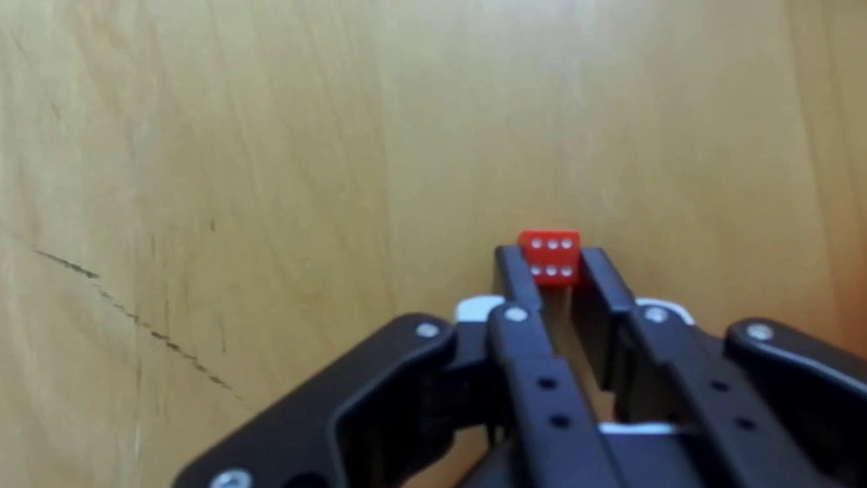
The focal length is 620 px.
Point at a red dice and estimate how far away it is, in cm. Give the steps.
Pixel: (552, 258)
Edges: (548, 231), (548, 286)
Span in pixels = 286 - 231 = 55 px
True span ~ 1.6 cm
Distance = focal length * true span / span in pixels = 620 * 1.6 / 55 = 18.0 cm
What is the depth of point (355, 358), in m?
0.110
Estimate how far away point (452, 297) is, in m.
0.180
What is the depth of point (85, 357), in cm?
18.5
